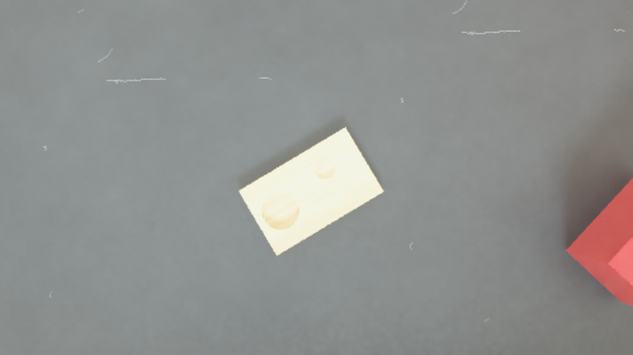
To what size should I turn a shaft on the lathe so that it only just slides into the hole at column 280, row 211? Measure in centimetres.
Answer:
2.7
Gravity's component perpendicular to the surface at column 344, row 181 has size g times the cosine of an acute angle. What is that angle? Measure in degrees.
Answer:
0
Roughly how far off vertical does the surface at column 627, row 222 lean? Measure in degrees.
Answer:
0
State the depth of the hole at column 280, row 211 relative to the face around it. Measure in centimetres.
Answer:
0.7
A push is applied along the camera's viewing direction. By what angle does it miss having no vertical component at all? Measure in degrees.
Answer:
90
